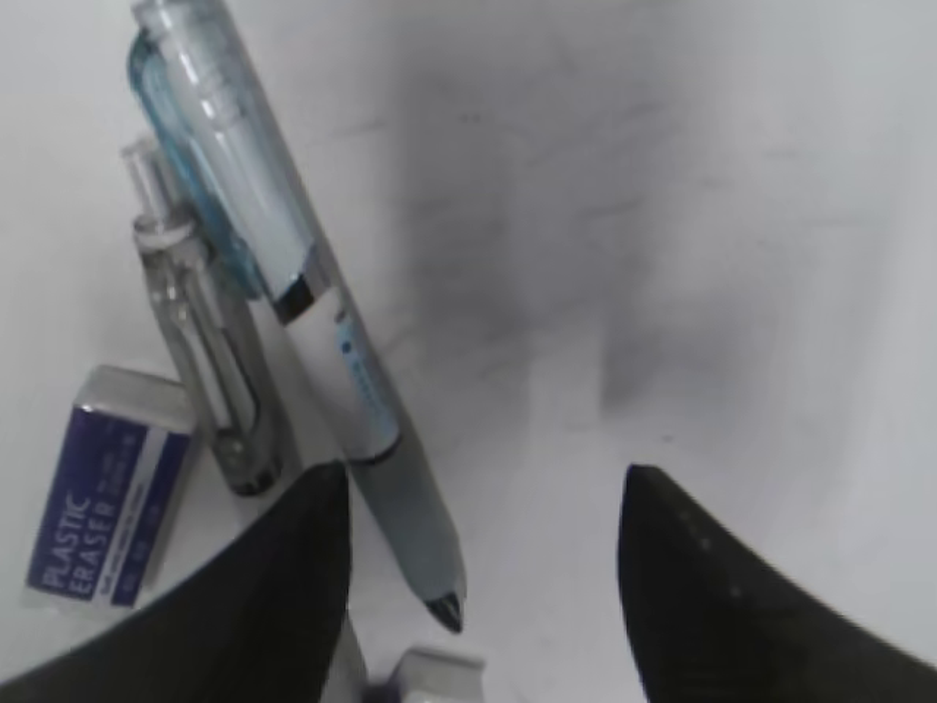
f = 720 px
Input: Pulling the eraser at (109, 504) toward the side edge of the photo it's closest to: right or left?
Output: left
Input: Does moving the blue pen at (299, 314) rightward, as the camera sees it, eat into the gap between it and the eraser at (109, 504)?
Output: no
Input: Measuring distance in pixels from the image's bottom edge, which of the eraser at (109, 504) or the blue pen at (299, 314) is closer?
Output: the eraser
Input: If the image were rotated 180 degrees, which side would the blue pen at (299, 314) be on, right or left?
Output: right
